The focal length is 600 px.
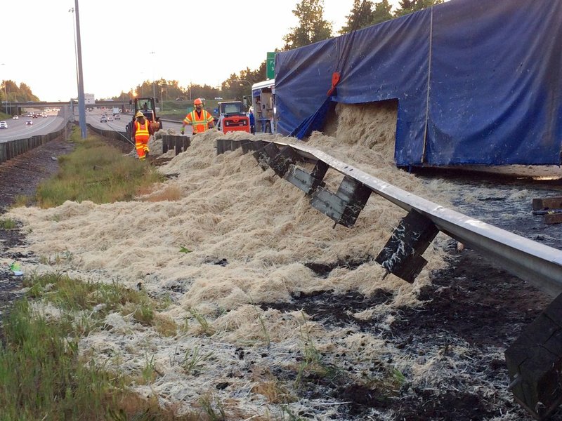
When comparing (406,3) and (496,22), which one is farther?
(406,3)

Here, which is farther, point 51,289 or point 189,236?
point 189,236

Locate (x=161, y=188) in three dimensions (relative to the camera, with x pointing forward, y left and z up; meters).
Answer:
(11.16, 2.21, 0.41)

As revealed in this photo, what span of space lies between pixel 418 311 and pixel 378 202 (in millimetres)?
2818

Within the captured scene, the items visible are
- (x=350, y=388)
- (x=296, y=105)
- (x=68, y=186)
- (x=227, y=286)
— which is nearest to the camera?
(x=350, y=388)

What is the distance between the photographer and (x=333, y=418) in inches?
114

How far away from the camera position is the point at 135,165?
1636cm

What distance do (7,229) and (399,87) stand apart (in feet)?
25.8

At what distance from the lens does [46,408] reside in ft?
9.75

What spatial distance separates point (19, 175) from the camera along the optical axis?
1809cm

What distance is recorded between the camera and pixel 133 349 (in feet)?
12.5

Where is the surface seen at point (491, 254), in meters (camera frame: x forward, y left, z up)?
(3.41, -1.19, -0.25)

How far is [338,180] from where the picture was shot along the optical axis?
787 cm

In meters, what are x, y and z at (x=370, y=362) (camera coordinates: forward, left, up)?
(3.46, -0.51, -0.87)

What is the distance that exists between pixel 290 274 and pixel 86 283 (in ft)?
5.97

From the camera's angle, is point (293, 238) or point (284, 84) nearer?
point (293, 238)

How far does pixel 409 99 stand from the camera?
12.0 meters

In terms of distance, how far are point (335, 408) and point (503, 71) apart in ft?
27.7

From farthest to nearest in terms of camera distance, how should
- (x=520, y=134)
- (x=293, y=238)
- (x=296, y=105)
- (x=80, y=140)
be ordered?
1. (x=80, y=140)
2. (x=296, y=105)
3. (x=520, y=134)
4. (x=293, y=238)

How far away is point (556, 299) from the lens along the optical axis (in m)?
2.42

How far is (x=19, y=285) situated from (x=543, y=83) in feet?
25.8

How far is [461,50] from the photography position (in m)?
10.8

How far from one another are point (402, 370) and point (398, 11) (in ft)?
222
